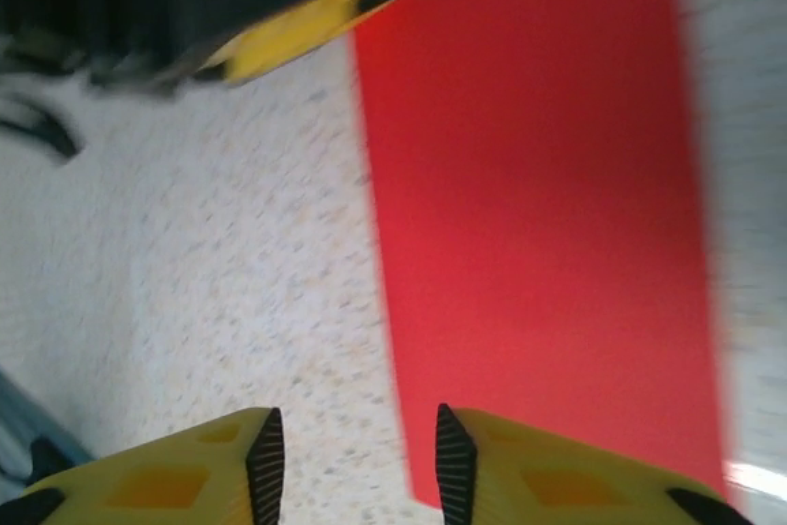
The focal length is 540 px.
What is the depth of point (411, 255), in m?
0.184
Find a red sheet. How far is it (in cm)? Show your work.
Location: (524, 83)
Endpoints: (376, 218), (697, 185)
Apparent size = √((697 - 376)² + (218 - 185)²) = 323 px
Actual size ≈ 9.8 cm
Depth = focal length · actual size / apparent size = 540 · 9.8 / 323 = 16.4 cm
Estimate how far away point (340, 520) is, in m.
0.223
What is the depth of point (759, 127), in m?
0.116
